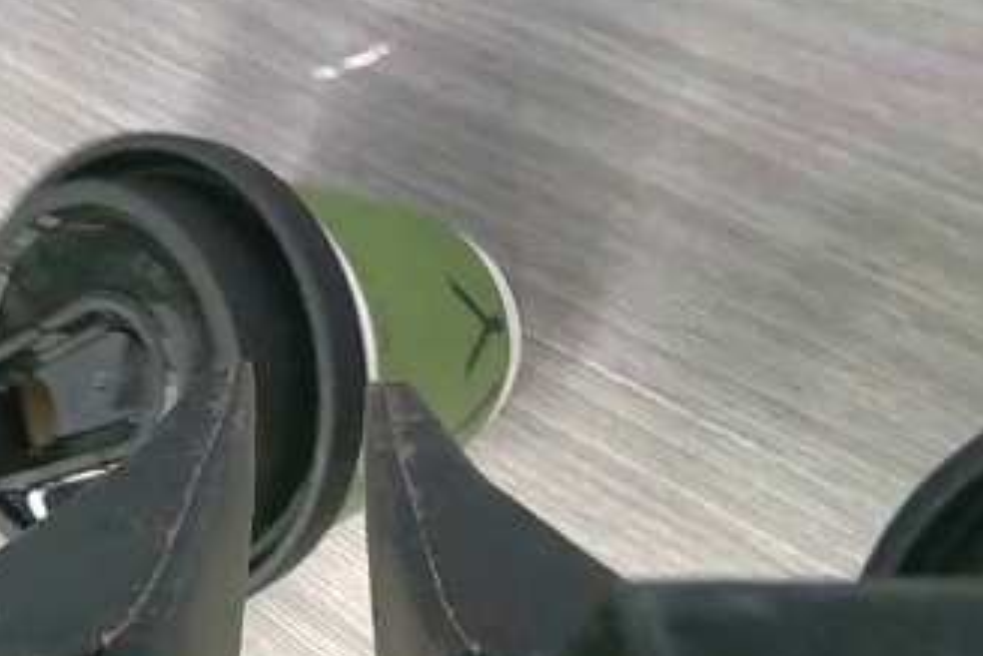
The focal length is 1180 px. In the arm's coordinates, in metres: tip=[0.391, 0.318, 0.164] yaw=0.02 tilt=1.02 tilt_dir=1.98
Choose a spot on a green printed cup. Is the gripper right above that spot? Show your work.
Green printed cup: at (157, 259)
Spot straight below the gripper: (644, 365)
Error right in the image ≈ -0.045 m
Error up in the image ≈ 0.020 m
Image right, in the arm's axes = (cos(yaw), sin(yaw)) = (cos(0.02), sin(0.02)) = (1.000, 0.020)
Image up, in the arm's axes = (-sin(yaw), cos(yaw)) = (-0.020, 1.000)
Move = error right × image right + error up × image up = -0.045 × (1.000, 0.020) + 0.020 × (-0.020, 1.000) = (-0.045, 0.019) m
Goal = tip + move = (0.391, 0.318) + (-0.045, 0.019) = (0.346, 0.337) m
Length of the move = √((-0.045)² + 0.019²) = 0.049 m
Lined up (within 0.02 m)? 0.049 ≥ 0.02, so no
